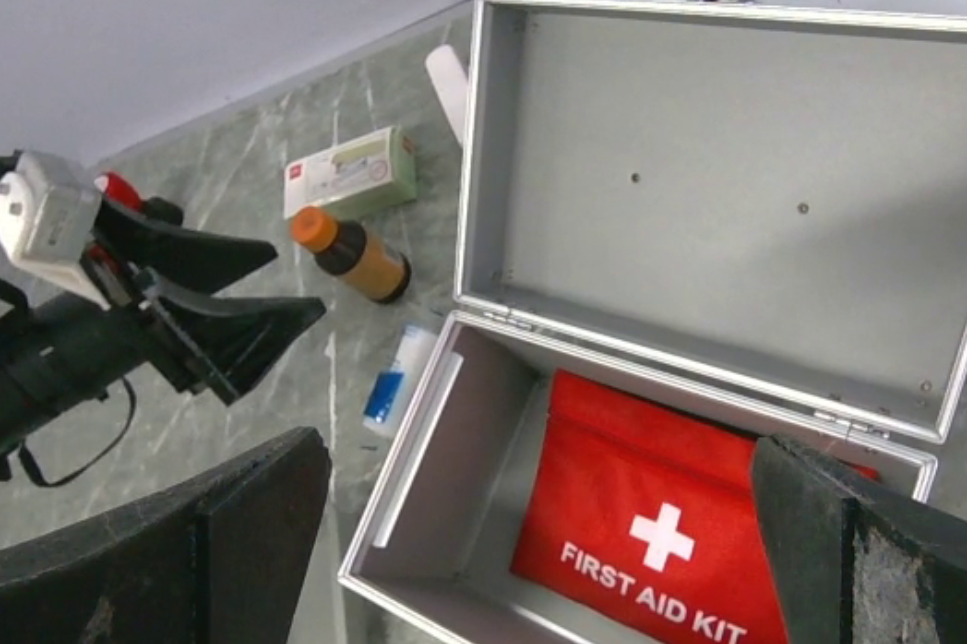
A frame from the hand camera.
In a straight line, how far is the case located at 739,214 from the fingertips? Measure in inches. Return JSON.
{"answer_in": 9.2}
